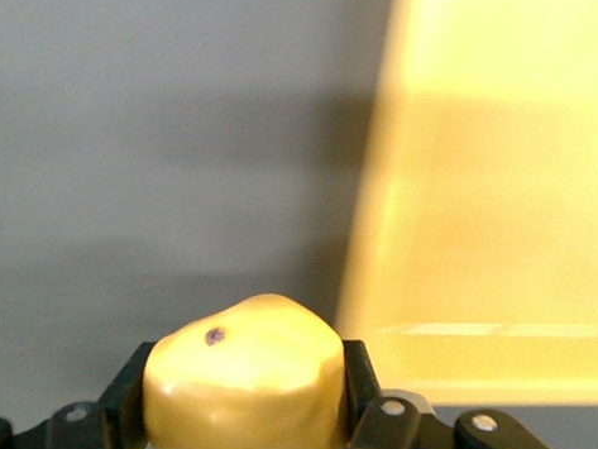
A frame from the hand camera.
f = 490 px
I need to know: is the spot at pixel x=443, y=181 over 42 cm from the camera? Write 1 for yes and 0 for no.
0
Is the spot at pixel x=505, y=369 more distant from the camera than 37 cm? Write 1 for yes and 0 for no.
0
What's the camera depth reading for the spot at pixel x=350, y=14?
19.0 cm
